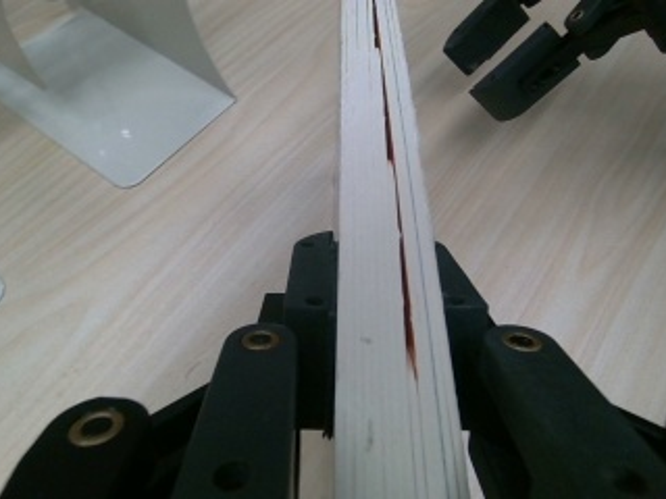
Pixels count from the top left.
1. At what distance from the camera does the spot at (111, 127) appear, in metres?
0.251 metres
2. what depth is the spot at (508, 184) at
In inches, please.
9.8 inches
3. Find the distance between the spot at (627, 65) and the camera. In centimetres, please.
30.1 centimetres
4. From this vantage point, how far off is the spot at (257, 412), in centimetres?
5.8 centimetres
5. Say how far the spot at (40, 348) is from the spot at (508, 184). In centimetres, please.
24.2 centimetres
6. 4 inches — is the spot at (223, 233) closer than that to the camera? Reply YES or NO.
NO
